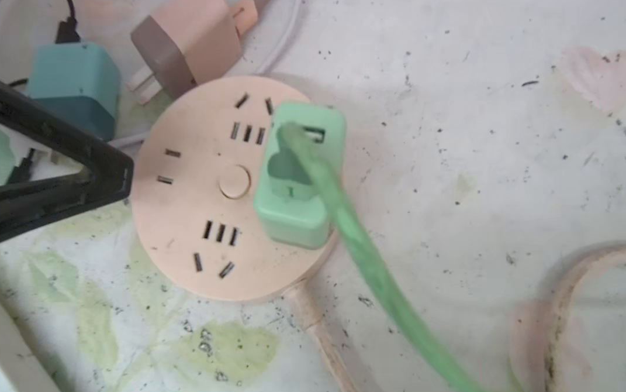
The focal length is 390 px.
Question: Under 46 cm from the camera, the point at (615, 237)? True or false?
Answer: true

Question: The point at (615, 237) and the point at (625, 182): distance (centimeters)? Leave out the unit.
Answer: 2.6

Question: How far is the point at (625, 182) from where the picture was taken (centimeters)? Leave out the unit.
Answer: 20.2

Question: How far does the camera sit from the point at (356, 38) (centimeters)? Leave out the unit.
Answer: 22.8

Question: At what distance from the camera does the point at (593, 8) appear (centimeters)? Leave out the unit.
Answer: 22.7

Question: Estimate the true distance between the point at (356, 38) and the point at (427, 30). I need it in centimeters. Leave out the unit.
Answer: 3.8

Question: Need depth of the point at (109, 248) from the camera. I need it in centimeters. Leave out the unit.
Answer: 20.1

